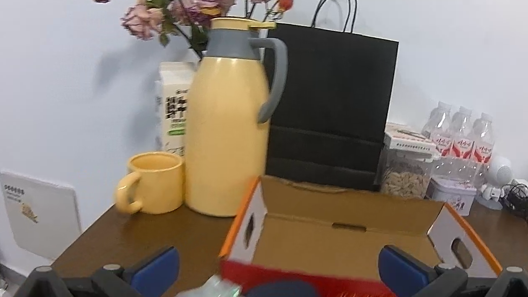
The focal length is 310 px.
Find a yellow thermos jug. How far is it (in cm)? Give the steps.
Position in the image: (231, 101)
Endpoints: (187, 106), (268, 125)
Span in pixels = sqrt((268 - 187)^2 + (125 - 106)^2) = 83 px
Physical span: about 13.1 cm
Distance = focal length * physical span / span in pixels = 310 * 13.1 / 83 = 48.9 cm
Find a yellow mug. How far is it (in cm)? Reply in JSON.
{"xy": [152, 188], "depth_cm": 46.7}
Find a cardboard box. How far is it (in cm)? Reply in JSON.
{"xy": [324, 235], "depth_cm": 48.7}
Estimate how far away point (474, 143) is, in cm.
64.9
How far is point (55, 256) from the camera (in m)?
0.919
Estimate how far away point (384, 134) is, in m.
0.585
